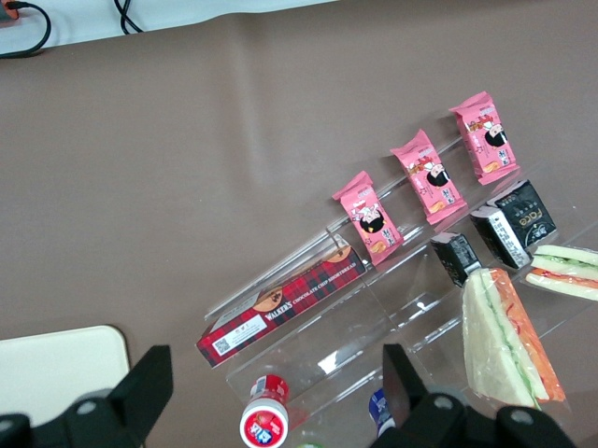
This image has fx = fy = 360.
Question: How far laterally do the gripper fingers have to travel to be aligned with the sandwich at pixel (566, 269)?
Answer: I need to move sideways to line up with the sandwich at pixel (566, 269), and the move is 29.4 cm right.

